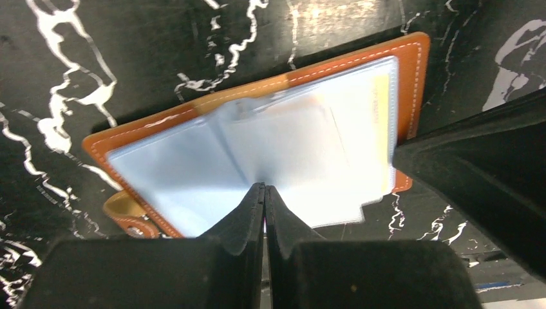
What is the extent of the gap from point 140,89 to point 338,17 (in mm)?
87

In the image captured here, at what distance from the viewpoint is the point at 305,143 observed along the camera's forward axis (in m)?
0.141

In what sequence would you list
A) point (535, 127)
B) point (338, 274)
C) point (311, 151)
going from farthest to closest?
point (311, 151)
point (535, 127)
point (338, 274)

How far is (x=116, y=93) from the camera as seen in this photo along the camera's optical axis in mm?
120

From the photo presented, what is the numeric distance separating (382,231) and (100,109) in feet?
0.682

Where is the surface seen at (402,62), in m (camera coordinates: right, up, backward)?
(0.057, 0.040, -0.118)

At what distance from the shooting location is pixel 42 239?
0.188m

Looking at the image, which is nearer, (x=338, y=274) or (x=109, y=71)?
(x=338, y=274)

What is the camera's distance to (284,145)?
140mm

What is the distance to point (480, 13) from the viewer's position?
111 mm

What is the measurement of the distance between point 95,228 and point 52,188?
4.2 centimetres

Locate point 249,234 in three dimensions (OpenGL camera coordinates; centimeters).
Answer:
(-0.5, -2.3, -8.3)

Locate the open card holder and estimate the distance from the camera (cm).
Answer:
[310,142], 14.1 cm

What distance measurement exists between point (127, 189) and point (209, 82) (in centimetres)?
8.1

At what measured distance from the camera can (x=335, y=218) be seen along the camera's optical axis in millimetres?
193

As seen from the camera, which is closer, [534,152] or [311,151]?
[534,152]

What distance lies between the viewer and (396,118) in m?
0.137

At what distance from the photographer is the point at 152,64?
0.113 metres
